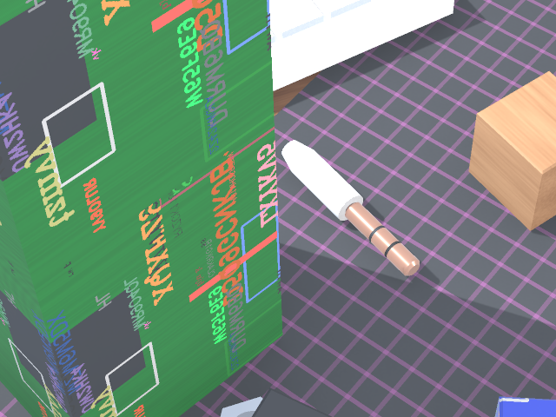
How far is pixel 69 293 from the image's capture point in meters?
0.309

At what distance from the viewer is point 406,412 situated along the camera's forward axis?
0.388 metres

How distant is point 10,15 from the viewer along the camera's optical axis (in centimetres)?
24.1

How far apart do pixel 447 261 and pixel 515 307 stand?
0.025 meters

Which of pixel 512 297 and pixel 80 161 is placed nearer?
pixel 80 161

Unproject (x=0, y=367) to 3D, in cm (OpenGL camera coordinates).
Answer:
(-7.8, -4.5, -38.4)

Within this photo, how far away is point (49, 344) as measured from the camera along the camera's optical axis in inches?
12.54

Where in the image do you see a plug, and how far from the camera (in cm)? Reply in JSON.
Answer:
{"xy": [346, 203], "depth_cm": 42.2}

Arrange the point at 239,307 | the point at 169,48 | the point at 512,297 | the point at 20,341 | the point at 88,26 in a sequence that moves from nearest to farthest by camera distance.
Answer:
the point at 88,26
the point at 169,48
the point at 20,341
the point at 239,307
the point at 512,297

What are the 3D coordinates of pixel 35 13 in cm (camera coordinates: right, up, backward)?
(-4.4, 3.5, -24.5)

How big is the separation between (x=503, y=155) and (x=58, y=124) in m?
0.184

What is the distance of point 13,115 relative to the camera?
258mm

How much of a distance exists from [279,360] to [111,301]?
0.088m

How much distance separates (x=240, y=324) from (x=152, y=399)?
0.032m

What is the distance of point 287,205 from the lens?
1.422 feet

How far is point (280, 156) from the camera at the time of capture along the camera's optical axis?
0.446 m

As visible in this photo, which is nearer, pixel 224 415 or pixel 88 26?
pixel 88 26

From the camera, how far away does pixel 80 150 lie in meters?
0.280
